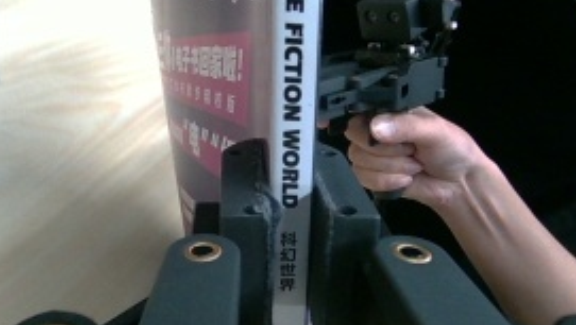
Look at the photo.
Which is closest to the camera between pixel (209, 215) and pixel (143, 22)? Pixel (209, 215)
From where this photo was taken, how far away is pixel (83, 120)? 291 mm
From the camera's point of view, is pixel (445, 289) or pixel (11, 49) farther away? Pixel (11, 49)
Along the viewing direction, how far away is pixel (547, 120)? 1210 mm
Not the pixel distance, the real one: how far is pixel (547, 120) from pixel (11, 49)? 1237 mm
Depth to pixel (383, 247), please. 75 mm
